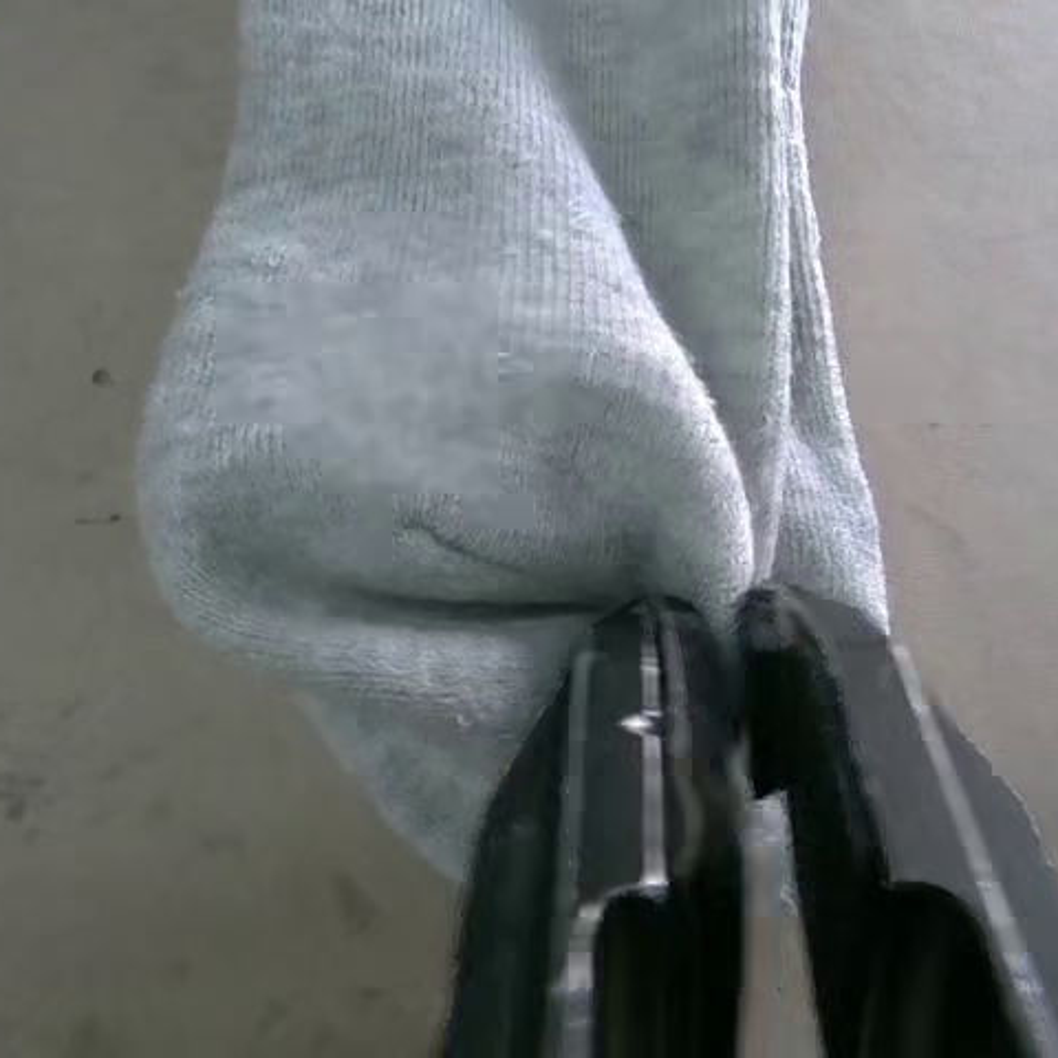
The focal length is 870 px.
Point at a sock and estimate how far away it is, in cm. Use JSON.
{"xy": [499, 375], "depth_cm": 9.0}
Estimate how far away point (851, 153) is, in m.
0.12
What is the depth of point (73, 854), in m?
0.09
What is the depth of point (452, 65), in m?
0.10
